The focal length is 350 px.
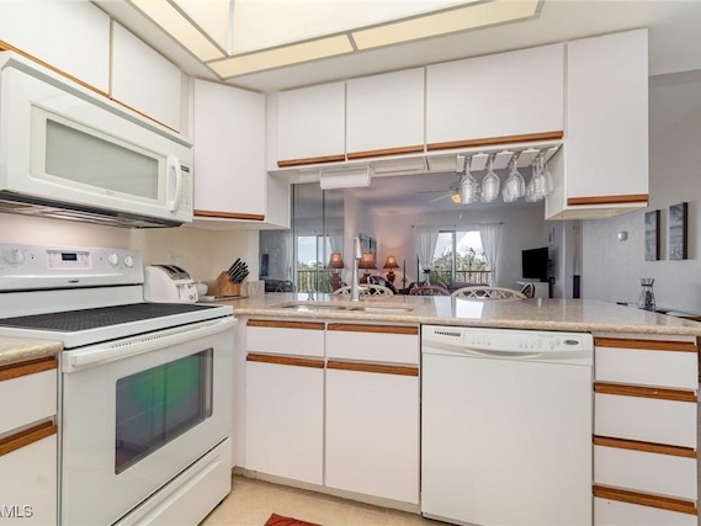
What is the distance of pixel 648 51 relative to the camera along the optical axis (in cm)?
177

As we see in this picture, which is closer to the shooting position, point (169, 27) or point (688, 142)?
point (169, 27)

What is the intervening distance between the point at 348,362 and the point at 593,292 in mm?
4858

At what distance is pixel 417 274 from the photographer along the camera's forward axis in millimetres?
8430

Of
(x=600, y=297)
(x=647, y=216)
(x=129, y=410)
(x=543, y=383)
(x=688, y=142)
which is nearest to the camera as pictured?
(x=129, y=410)

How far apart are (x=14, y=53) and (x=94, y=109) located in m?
0.25

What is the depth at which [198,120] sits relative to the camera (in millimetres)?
1937

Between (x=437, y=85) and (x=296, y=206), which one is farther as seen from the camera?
(x=296, y=206)

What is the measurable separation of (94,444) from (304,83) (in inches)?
76.0

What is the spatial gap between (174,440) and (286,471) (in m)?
0.61

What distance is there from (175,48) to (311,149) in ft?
2.66

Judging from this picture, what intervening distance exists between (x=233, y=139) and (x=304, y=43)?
700mm

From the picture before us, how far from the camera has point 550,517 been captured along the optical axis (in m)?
1.34

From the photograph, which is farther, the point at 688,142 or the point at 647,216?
the point at 647,216

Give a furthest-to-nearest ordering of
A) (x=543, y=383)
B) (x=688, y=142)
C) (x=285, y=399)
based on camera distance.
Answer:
(x=688, y=142) → (x=285, y=399) → (x=543, y=383)

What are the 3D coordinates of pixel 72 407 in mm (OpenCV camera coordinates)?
(-773, 400, 945)

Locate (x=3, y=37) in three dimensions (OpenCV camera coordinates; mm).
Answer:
(-1105, -716, 1077)

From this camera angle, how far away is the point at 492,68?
1741 mm

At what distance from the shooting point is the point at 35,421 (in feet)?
2.87

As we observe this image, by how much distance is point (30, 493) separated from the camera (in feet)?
2.83

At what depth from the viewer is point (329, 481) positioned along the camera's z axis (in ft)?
5.24

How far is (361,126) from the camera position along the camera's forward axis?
1929 millimetres

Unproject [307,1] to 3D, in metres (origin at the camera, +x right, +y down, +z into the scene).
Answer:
(-0.20, -1.18, 1.56)
